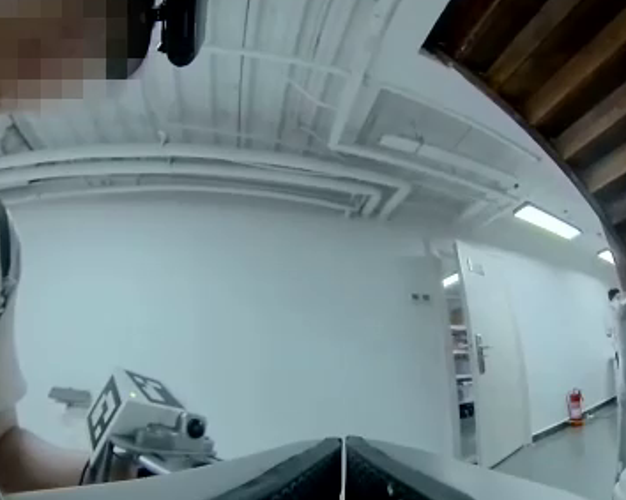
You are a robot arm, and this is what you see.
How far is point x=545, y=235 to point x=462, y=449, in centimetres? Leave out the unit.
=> 298.5
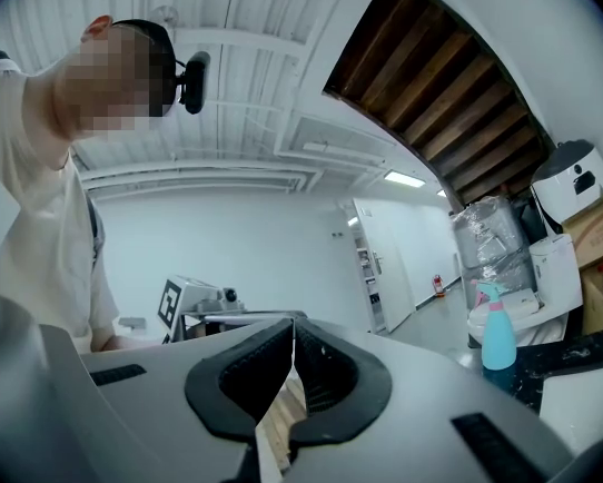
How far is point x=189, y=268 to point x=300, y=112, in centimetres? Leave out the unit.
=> 192.5
